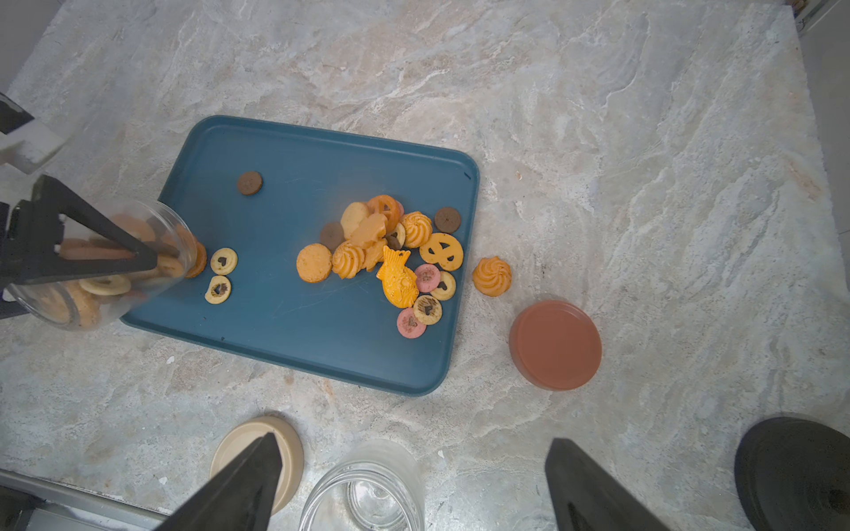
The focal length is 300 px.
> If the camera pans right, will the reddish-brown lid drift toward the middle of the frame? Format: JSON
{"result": "yes"}
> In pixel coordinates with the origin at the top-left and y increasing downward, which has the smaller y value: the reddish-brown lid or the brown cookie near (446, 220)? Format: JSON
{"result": "the brown cookie"}
